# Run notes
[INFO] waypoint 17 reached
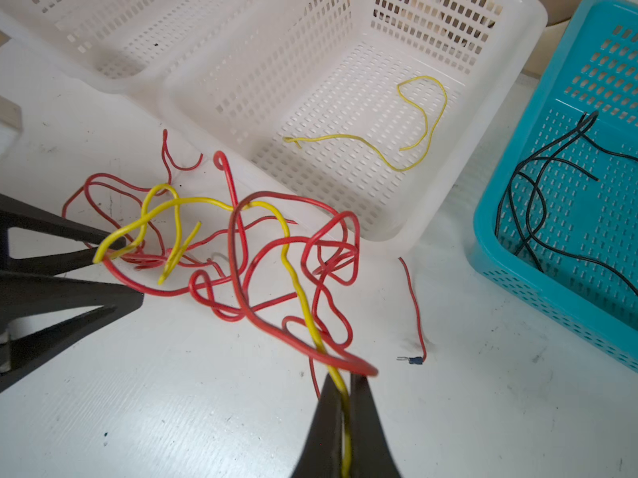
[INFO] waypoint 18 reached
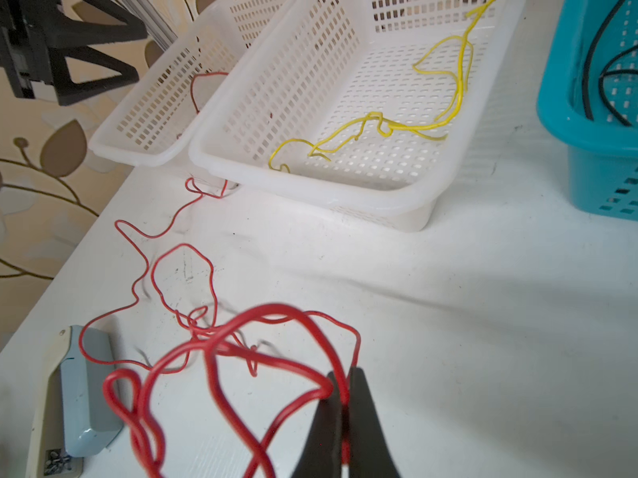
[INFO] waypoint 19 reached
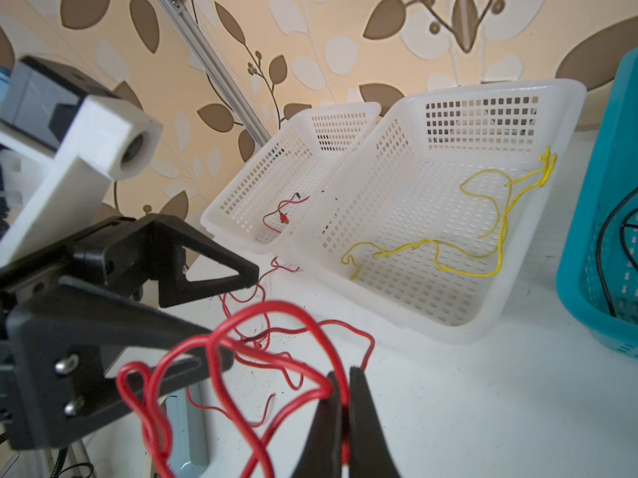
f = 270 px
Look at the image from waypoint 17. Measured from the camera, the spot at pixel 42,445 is 26.6cm away.
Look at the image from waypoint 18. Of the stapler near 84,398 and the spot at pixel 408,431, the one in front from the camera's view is the spot at pixel 408,431.
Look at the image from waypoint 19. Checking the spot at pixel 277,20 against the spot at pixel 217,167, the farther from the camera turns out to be the spot at pixel 217,167.
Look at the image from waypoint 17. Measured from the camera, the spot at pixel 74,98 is 40.0cm away.
